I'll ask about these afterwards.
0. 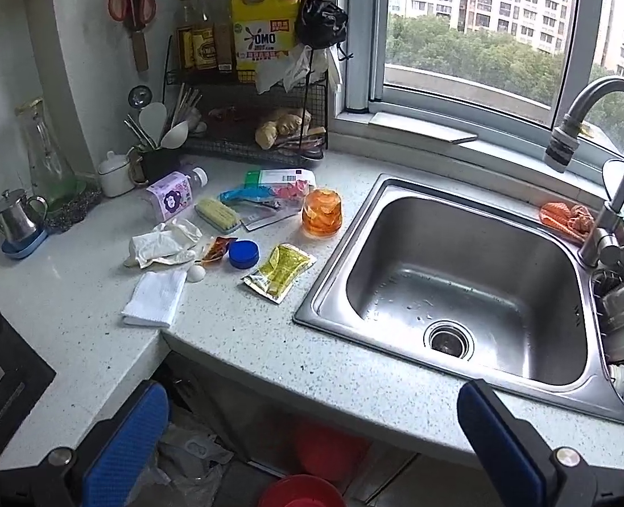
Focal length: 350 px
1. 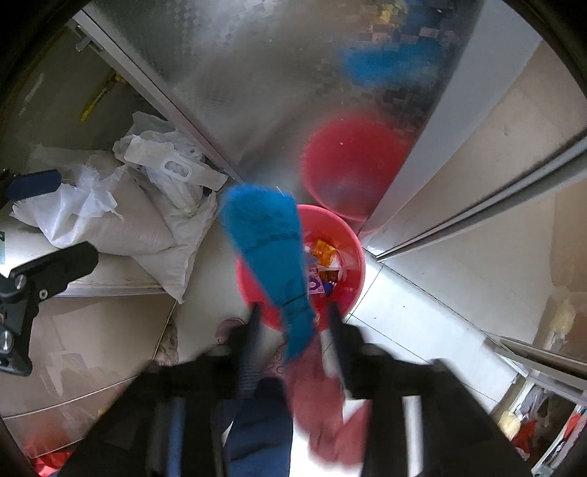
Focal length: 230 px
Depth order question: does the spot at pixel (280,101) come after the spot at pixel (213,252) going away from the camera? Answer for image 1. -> No.
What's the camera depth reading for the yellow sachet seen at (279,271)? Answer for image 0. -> 18.5 inches.
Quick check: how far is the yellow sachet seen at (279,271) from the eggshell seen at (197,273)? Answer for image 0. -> 4.6 inches.
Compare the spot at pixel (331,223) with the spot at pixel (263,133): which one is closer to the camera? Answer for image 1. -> The spot at pixel (263,133).
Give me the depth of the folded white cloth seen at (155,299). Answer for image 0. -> 17.2 inches.
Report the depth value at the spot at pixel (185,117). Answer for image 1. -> 9.8 inches.
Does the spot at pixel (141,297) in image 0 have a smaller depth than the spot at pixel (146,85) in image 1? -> No.
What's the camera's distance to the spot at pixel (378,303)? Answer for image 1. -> 20.0 inches.
